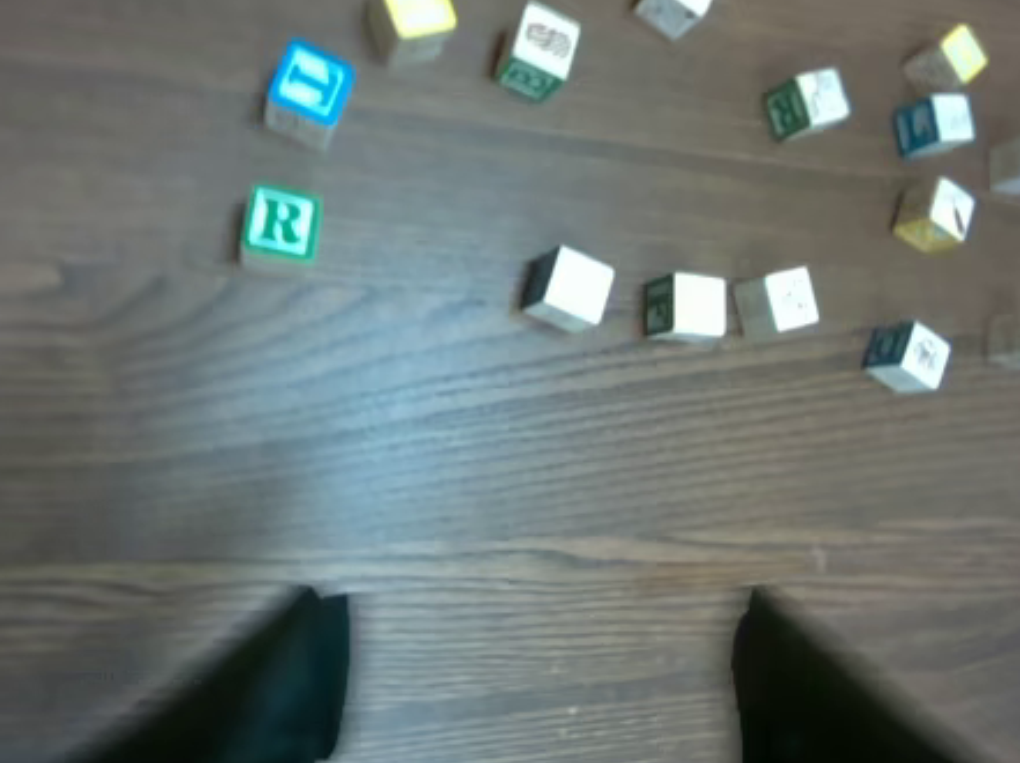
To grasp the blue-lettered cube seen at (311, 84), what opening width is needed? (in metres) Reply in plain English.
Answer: About 0.031 m across.
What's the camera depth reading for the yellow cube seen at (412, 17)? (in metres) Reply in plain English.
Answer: It's about 0.346 m away.
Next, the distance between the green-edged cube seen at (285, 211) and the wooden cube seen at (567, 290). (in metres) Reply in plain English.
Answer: Approximately 0.133 m.
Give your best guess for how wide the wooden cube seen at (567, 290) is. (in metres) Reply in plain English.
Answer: It measures about 0.040 m.
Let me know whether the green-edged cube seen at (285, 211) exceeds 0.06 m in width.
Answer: No.
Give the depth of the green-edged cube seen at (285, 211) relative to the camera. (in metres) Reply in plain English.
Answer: Approximately 0.317 m.
